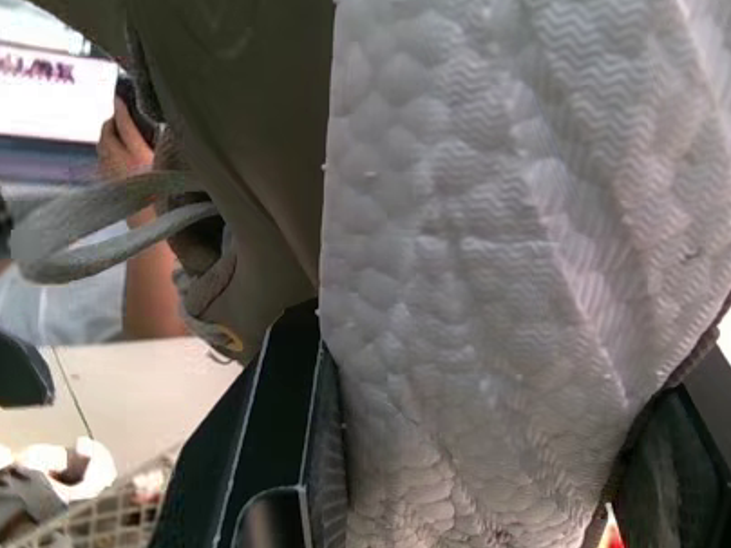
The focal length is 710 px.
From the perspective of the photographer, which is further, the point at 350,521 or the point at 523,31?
the point at 350,521

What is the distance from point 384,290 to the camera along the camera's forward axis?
67 millimetres

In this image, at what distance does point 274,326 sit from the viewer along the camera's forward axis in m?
0.083

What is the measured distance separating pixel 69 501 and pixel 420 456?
0.506 metres

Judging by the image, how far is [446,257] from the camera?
62 mm

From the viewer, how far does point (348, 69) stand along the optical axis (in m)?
0.062

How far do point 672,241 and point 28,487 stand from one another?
0.548 metres

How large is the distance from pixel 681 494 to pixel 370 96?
4.7 cm

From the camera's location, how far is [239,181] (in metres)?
0.092

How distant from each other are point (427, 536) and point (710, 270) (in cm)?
4.7

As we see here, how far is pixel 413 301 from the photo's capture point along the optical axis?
0.216 feet

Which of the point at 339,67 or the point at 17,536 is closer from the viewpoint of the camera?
the point at 339,67

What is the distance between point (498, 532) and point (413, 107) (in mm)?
53

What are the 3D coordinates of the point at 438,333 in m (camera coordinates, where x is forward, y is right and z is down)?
(0.066, 0.007, 0.006)

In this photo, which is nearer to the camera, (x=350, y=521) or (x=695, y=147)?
(x=695, y=147)

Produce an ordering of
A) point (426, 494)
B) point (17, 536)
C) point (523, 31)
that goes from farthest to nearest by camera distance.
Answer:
point (17, 536)
point (426, 494)
point (523, 31)

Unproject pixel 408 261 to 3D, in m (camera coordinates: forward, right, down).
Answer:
(0.064, 0.004, -0.001)

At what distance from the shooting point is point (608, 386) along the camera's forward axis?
0.213ft

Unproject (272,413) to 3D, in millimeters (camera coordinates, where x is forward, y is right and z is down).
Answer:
(70, -9, 14)

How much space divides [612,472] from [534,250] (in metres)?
0.033

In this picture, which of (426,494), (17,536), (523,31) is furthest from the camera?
(17,536)

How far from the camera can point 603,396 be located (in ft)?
0.217

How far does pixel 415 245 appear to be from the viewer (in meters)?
0.063
